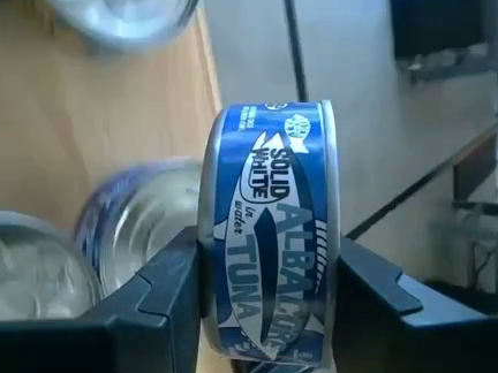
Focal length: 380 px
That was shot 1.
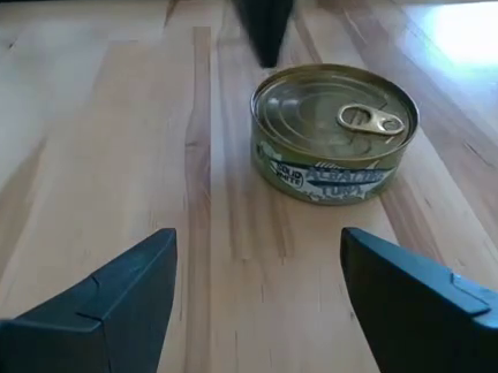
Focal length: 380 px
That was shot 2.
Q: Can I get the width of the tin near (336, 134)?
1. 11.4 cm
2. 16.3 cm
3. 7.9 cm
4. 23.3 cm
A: 3. 7.9 cm
